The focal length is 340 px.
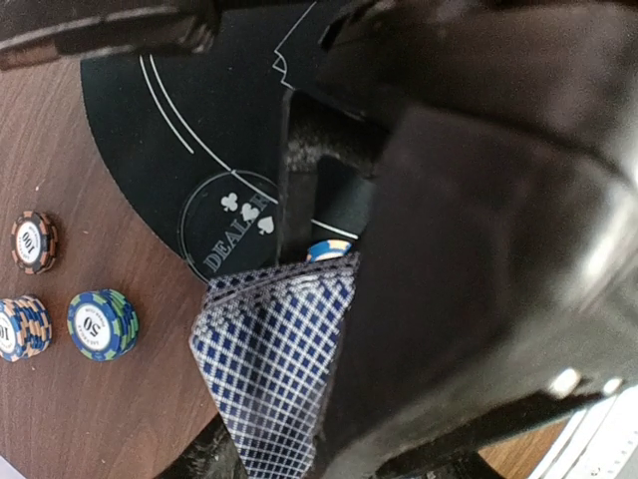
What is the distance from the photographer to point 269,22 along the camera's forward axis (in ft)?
0.522

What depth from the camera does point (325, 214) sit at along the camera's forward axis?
0.548 ft

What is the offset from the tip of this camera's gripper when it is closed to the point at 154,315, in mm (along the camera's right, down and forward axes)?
(-100, -15, 78)

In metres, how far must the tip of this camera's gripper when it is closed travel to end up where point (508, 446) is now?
0.176

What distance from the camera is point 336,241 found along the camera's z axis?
163 millimetres

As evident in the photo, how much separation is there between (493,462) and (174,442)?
0.713 feet

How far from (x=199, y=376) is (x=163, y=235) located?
0.082 metres

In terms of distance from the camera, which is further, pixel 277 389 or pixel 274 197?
pixel 274 197

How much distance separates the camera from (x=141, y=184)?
6.43 inches

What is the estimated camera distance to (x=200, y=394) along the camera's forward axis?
6.88 inches

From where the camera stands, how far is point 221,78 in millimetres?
161

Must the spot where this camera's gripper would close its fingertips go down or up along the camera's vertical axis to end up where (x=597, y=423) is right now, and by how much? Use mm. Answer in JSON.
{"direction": "down", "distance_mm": 88}

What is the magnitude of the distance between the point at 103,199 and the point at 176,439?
0.155 meters

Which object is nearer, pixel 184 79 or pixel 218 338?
pixel 218 338

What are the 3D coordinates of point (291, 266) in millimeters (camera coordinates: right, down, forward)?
(-9, 4, 85)

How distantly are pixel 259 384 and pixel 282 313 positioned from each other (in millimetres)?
19

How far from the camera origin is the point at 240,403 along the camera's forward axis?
0.074m

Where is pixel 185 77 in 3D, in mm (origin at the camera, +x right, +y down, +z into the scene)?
(-80, -96, 160)

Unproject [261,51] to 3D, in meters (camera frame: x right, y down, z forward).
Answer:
(-0.036, -0.109, 0.160)

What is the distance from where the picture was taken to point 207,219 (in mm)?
160

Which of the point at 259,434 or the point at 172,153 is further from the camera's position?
the point at 172,153

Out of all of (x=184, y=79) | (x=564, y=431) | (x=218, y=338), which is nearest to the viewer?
(x=218, y=338)

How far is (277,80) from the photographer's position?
0.531 ft

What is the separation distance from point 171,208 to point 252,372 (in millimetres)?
122

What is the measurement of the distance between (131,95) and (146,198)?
0.211 feet

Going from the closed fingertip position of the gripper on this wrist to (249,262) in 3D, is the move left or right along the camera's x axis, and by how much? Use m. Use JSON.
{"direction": "left", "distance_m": 0.039}

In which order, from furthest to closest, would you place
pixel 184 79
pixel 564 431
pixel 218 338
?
pixel 564 431
pixel 184 79
pixel 218 338
